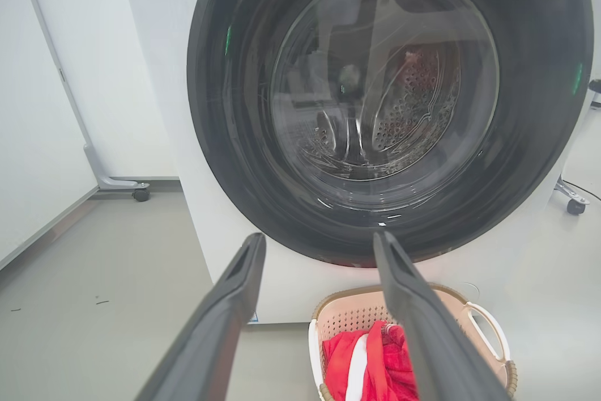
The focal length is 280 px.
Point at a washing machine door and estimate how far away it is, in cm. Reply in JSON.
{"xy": [224, 134], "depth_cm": 34.9}
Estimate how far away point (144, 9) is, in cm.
30.1
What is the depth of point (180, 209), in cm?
100.4
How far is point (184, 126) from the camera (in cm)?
36.3
